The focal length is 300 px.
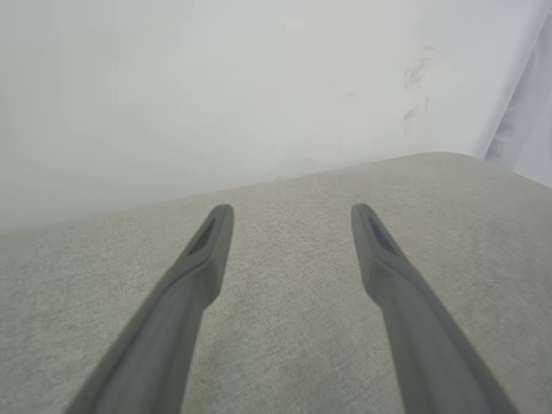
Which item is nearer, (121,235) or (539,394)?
(539,394)

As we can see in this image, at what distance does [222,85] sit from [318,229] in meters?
0.280

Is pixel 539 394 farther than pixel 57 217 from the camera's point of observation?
No

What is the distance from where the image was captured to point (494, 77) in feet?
2.448

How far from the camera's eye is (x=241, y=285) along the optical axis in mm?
215

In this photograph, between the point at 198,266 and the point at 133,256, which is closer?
the point at 198,266

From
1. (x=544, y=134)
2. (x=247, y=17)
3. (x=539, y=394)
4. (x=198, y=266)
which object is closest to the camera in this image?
(x=198, y=266)

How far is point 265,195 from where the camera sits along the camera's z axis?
13.07 inches

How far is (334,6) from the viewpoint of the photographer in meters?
0.455

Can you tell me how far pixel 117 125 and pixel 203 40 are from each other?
159 millimetres

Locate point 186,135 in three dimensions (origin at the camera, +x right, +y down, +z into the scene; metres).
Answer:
(-0.132, -0.106, 0.448)

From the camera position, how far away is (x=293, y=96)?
1.636ft

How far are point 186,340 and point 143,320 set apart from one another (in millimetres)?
10

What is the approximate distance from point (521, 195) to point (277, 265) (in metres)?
0.356

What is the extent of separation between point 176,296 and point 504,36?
0.971m

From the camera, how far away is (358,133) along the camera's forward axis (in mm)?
612

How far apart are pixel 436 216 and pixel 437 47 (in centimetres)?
48.9

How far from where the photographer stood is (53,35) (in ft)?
1.067

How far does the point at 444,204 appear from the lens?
333mm

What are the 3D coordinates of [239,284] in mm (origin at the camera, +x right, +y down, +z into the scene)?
(-25, 53, 217)

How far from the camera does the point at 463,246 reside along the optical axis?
0.264 metres

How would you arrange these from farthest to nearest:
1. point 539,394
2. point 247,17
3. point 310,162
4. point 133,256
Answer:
1. point 310,162
2. point 247,17
3. point 133,256
4. point 539,394

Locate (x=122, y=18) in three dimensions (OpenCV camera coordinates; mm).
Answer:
(-178, -218, 346)
